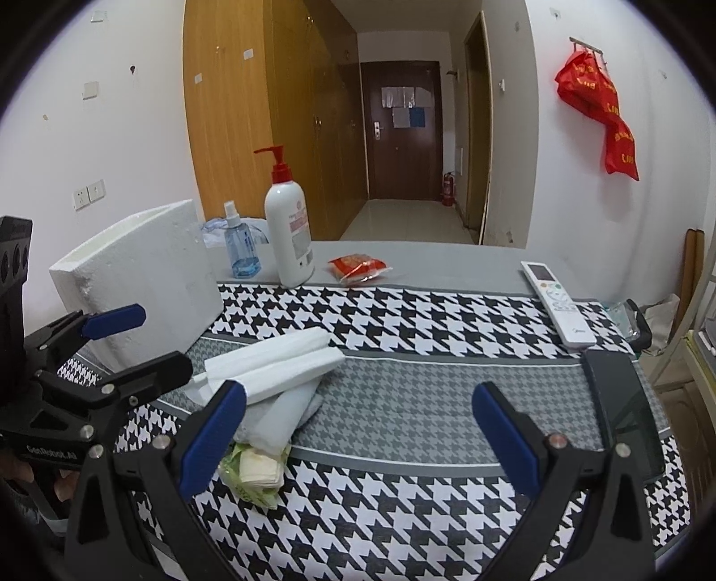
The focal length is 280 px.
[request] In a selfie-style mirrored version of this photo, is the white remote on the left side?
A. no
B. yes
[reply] B
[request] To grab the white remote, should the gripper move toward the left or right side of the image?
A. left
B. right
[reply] B
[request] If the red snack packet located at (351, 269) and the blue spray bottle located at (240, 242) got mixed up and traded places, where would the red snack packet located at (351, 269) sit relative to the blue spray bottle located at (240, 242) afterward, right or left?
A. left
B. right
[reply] A
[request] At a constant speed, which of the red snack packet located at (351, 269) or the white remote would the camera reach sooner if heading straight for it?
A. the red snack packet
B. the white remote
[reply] B
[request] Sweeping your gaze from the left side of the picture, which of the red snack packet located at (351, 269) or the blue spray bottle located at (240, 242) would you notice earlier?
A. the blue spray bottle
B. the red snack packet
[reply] A
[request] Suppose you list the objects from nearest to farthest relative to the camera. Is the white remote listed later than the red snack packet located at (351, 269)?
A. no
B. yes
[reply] A
